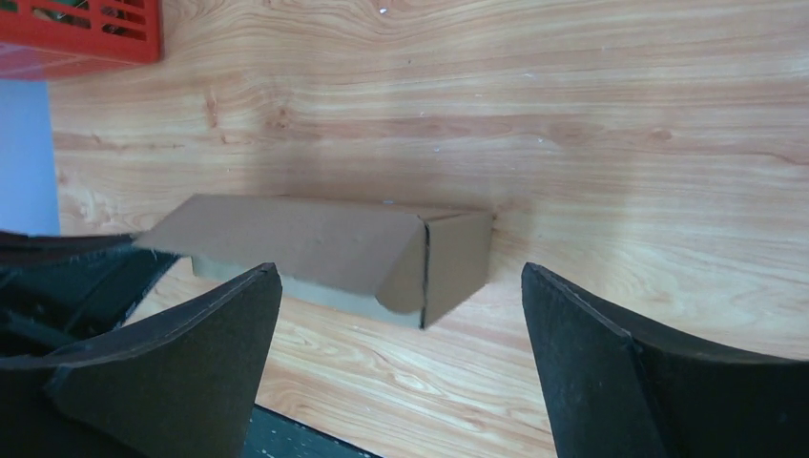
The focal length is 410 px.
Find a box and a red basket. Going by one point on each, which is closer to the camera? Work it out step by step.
Box: at (383, 261), depth ≈ 17.2 cm
Red basket: at (63, 40), depth ≈ 32.8 cm
Depths: 17.2 < 32.8
Closer to the camera: box
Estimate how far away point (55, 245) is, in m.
0.23
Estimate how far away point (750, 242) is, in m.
0.21
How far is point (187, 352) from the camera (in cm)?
8.7
